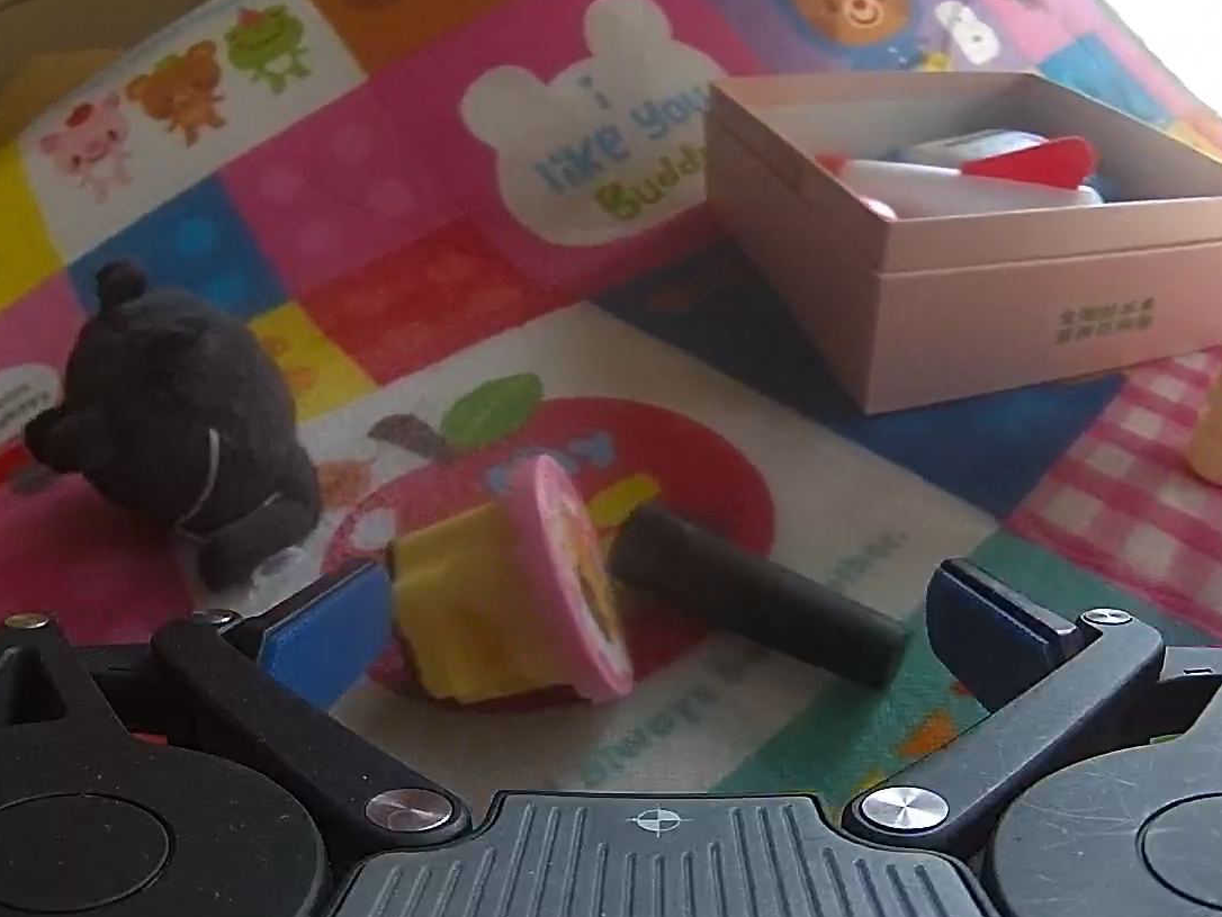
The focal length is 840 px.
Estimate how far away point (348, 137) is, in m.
0.410
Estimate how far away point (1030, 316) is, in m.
0.263
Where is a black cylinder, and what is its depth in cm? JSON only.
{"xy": [755, 610], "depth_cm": 18.8}
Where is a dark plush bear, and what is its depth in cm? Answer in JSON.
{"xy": [187, 424], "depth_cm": 20.1}
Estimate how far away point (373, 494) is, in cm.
24.9
